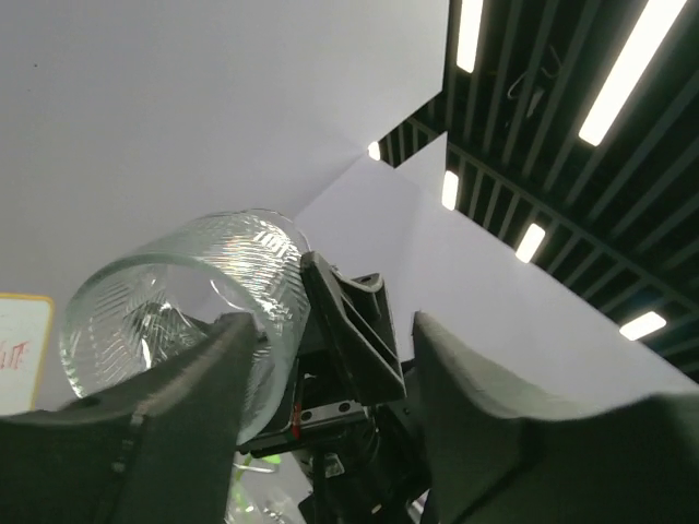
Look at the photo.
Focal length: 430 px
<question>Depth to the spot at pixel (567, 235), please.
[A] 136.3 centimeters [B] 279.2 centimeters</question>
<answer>[B]</answer>
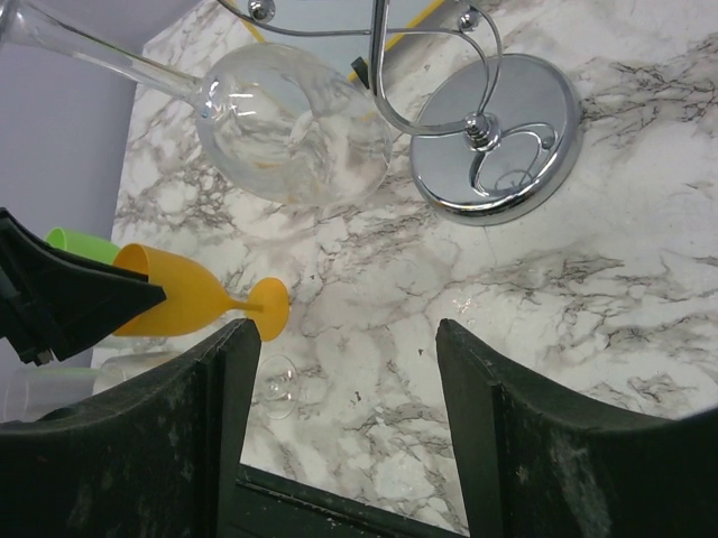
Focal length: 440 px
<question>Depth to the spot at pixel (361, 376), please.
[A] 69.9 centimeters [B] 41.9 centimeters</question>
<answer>[B]</answer>
